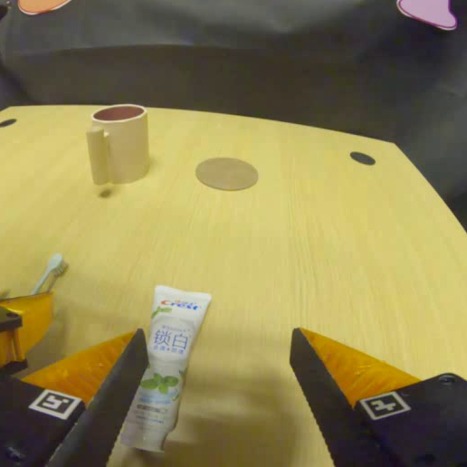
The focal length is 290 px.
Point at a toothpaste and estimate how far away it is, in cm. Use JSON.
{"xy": [180, 306], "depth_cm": 21.3}
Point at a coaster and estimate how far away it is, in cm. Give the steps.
Pixel: (224, 172)
Endpoints: (195, 170), (257, 177)
Apparent span = √((257 − 195)² + (177 − 170)²) = 62 px
True span ≈ 9.0 cm
Distance = focal length × true span ÷ apparent span = 290 × 9.0 ÷ 62 = 42.1 cm
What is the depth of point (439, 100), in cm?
49.6
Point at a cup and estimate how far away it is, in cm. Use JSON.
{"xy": [116, 134], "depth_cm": 32.8}
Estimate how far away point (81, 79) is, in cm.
60.2
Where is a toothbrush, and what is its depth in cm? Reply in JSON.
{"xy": [55, 267], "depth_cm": 23.6}
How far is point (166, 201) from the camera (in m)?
0.351
